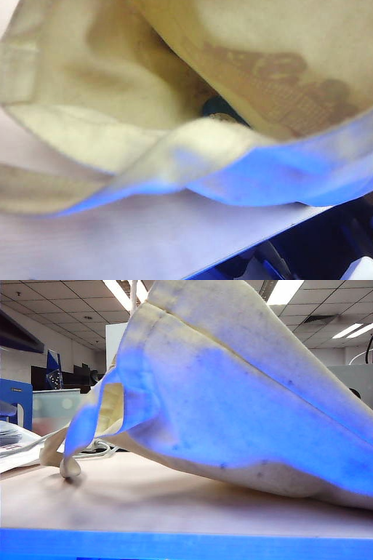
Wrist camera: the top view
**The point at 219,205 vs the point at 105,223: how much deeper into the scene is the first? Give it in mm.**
about 91 mm

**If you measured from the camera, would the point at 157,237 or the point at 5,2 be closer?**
the point at 157,237

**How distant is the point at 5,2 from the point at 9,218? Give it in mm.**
about 238 mm

